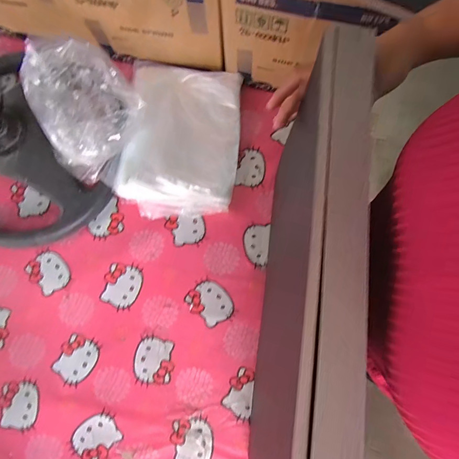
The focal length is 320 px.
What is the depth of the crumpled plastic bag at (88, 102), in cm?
57.7
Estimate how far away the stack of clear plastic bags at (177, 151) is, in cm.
63.9
